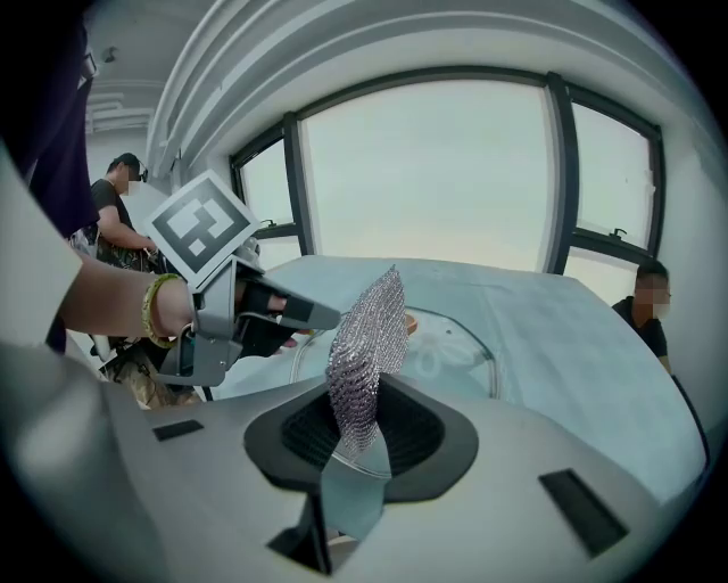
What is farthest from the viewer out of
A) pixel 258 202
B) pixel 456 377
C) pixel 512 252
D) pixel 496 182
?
pixel 258 202

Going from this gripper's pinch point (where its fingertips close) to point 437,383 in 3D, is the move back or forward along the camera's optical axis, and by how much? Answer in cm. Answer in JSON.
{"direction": "forward", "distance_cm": 10.0}

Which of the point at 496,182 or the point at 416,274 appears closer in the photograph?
the point at 416,274

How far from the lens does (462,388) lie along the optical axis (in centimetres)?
19.2

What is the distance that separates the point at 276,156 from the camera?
1147 millimetres

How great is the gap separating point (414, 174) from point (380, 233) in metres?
0.425

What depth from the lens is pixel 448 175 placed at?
2.586 feet

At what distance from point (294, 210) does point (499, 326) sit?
1.413 metres

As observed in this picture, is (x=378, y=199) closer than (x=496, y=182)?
No

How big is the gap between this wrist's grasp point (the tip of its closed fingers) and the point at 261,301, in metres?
0.092

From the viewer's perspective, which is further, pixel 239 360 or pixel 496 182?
pixel 496 182

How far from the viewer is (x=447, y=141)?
2.314 ft

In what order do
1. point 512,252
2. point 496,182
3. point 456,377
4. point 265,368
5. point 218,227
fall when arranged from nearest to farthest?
point 218,227 → point 456,377 → point 265,368 → point 496,182 → point 512,252

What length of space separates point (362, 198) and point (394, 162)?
30.6cm

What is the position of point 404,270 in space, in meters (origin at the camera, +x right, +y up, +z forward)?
(0.155, 0.072, 0.618)

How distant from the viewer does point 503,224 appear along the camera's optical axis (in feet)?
2.493

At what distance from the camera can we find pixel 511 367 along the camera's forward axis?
20.2cm

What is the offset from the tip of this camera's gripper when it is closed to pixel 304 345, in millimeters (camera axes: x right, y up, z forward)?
(-99, -48, 190)

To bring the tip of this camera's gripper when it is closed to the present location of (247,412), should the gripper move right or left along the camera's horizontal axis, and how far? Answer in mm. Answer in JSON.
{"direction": "left", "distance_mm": 37}

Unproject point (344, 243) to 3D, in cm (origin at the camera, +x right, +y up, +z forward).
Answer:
(-13.7, 35.5, 126.3)

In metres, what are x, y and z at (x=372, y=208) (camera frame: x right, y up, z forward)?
(0.067, 0.532, 1.062)

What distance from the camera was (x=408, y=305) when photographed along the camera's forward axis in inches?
15.58

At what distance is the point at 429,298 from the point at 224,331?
1.354 ft

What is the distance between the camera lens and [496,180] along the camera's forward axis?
0.684 meters

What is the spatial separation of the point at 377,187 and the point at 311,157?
597 mm

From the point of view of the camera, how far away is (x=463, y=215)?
0.843 meters

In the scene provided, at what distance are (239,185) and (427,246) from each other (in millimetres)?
1955
